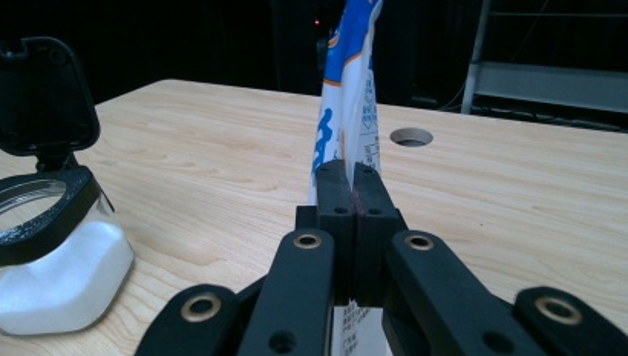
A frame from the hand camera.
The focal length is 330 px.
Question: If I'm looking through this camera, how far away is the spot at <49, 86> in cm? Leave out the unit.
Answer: 21.9

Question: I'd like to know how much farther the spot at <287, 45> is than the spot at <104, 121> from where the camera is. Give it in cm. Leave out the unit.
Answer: 96.3

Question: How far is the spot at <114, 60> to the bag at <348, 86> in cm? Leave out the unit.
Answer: 131.4

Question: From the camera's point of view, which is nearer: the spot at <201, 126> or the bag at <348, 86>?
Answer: bag at <348, 86>

